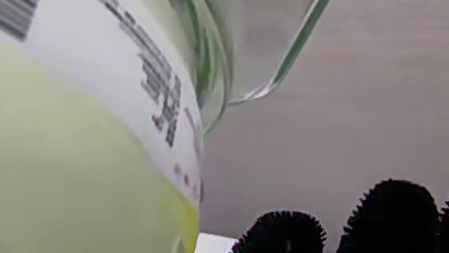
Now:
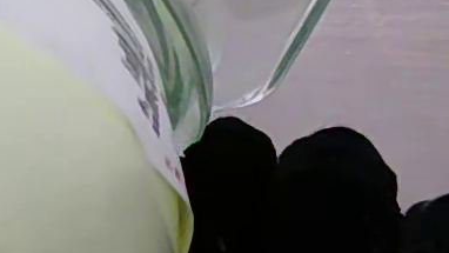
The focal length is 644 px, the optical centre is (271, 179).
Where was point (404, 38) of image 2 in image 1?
[391, 56]
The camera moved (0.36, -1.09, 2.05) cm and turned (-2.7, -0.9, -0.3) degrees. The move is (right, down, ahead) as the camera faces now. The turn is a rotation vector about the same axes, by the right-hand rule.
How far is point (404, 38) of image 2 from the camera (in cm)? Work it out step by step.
Match in image 1: (391, 56)
Lens distortion: small
Without the rotation = (391, 56) rotated by (2.7, 0.9, 0.3) degrees = (404, 24)
Disparity in y = 24 - 38 = -14 px
Pixels from centre = 24 - 179 = -155 px
Depth = (focal length × move down - pixels from centre × move ahead) / disparity = (644 × (-1.09) - (-155) × 2.05) / (-14) = (-701.96 - (-317.75)) / (-14) = -384.21 / (-14) = 27.4 cm
